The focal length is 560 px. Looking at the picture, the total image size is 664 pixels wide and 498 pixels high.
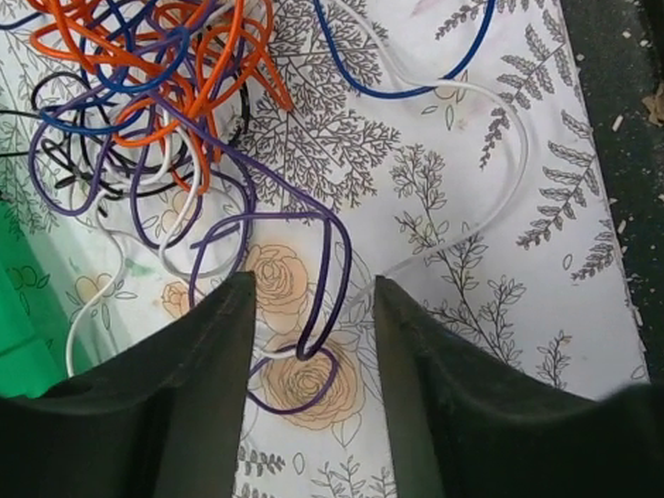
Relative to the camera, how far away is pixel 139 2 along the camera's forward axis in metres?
0.191

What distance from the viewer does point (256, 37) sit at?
18.2 centimetres

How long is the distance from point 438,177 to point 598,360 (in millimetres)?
79

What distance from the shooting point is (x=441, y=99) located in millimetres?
176

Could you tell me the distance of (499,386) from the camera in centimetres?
7.8

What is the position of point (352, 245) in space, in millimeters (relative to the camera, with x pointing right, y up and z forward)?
(7, 1, 195)

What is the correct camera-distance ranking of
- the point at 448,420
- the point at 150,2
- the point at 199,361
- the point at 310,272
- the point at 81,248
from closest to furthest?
the point at 448,420 < the point at 199,361 < the point at 150,2 < the point at 310,272 < the point at 81,248

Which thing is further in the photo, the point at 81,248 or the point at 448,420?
the point at 81,248

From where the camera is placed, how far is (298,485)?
224 mm

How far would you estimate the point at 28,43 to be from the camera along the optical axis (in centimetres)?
20.7

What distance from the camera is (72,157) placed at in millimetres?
213

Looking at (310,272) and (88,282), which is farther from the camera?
(88,282)

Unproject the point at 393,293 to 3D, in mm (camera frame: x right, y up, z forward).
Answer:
(14, -10, 127)

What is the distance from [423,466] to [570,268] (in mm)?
120

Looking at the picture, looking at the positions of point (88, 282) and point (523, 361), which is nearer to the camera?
point (523, 361)

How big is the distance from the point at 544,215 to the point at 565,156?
0.020m

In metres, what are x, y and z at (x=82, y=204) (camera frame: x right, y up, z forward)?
(-0.099, 0.018, 0.216)

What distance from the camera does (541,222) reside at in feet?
0.584

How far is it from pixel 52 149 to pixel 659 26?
21.6cm

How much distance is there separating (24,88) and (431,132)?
159 millimetres

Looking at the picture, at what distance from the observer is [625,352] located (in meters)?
0.181

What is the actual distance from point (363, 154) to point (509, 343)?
8.0 cm

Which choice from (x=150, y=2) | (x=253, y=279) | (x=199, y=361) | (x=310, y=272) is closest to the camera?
(x=199, y=361)
